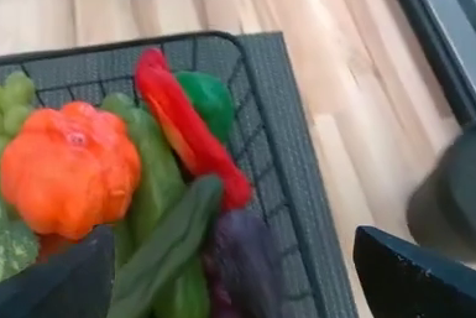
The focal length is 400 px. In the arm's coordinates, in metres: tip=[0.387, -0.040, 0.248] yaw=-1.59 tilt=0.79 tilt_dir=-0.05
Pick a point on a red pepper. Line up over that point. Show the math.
Red pepper: at (202, 152)
Going straight down, the gripper lands at: (213, 303)
Error right in the image: about -0.009 m
Error up in the image: about 0.094 m
Image right, in the arm's axes = (cos(yaw), sin(yaw)) = (cos(-1.59), sin(-1.59)) = (-0.019, -1.000)
Image up, in the arm's axes = (-sin(yaw), cos(yaw)) = (1.000, -0.019)
Move = error right * image right + error up * image up = -0.009 * (-0.019, -1.000) + 0.094 * (1.000, -0.019) = (0.094, 0.007) m
New position = tip + move = (0.387, -0.040) + (0.094, 0.007) = (0.481, -0.033) m
Distance to move = sqrt(0.094^2 + 0.007^2) = 0.094 m
Lined up already (within 0.02 m)? 0.094 >= 0.02, so no
